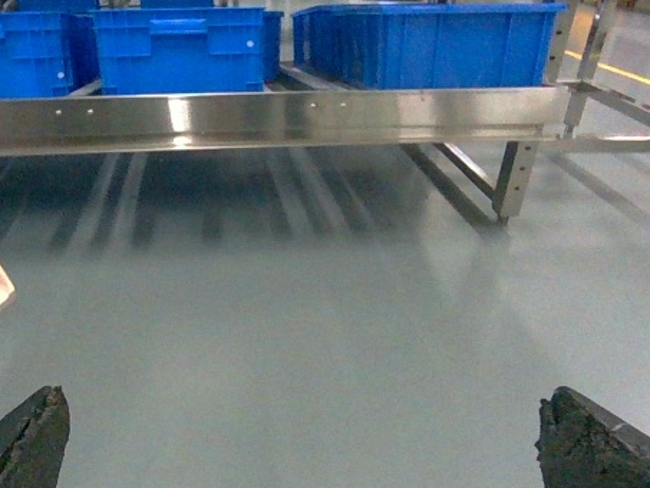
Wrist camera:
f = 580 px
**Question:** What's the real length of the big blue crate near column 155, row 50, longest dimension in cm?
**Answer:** 30.0

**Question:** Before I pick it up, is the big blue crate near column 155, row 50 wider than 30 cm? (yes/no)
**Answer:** No

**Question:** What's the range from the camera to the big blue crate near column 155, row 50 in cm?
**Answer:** 104.5

